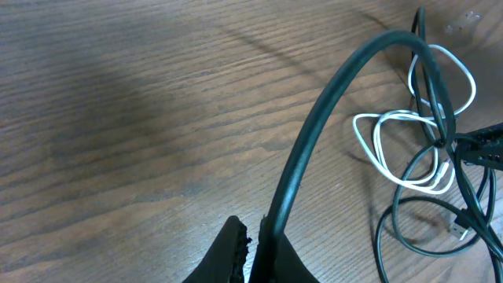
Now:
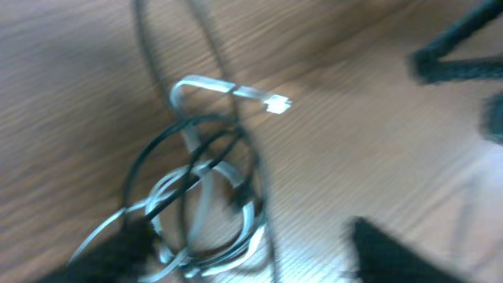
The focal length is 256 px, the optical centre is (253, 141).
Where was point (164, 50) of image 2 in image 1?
[256, 34]
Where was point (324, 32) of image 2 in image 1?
[395, 52]
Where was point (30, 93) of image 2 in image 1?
[126, 45]
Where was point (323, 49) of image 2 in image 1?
[393, 67]
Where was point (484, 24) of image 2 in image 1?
moved
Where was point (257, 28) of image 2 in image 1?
[339, 34]
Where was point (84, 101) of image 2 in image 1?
[177, 65]
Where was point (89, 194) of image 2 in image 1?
[172, 158]
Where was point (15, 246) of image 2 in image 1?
[96, 195]
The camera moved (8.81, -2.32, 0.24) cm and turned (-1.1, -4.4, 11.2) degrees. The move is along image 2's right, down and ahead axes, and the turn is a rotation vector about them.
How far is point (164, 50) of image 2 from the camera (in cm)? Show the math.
Match in image 1: (256, 34)
Lens distortion: small
Without the rotation = (256, 34) rotated by (1.1, 4.4, -11.2) degrees = (254, 28)
Shift in x = 254 - 164 = 90 px
Pixels from centre = 254 - 253 = 1 px
Depth = (focal length * move right - pixels from centre * move ahead) / shift = (256 * 8.81 - 1 * 0.24) / 90 = (2255.36 - 0.24) / 90 = 2255.12 / 90 = 25.1 cm
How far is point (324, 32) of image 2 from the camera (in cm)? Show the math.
Match in image 1: (395, 52)
Lens distortion: small
Without the rotation = (395, 52) rotated by (1.1, 4.4, -11.2) degrees = (401, 13)
Shift in x = 401 - 324 = 77 px
Pixels from centre = 401 - 253 = 148 px
Depth = (focal length * move right - pixels from centre * move ahead) / shift = (256 * 8.81 - 148 * 0.24) / 77 = (2255.36 - 35.52) / 77 = 2219.84 / 77 = 28.8 cm
